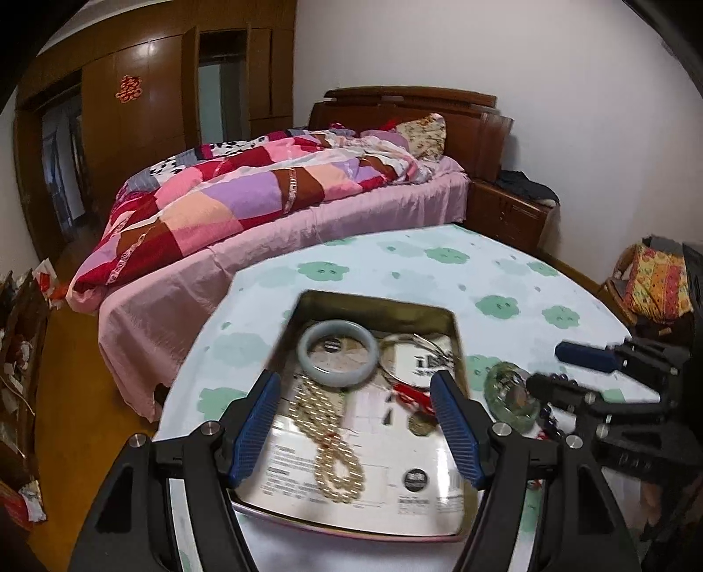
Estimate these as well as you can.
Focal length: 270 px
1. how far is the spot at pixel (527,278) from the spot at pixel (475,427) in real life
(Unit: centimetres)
Estimated: 37.5 cm.
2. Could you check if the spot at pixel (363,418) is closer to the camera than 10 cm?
no
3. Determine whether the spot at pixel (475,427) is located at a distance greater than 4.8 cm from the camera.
yes
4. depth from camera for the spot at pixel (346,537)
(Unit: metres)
The spot at pixel (346,537) sits about 0.098 m away.
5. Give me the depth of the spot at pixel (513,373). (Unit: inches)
About 8.6 in from the camera.
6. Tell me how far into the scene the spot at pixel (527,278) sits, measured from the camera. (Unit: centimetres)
Roughly 36.1 cm from the viewpoint.
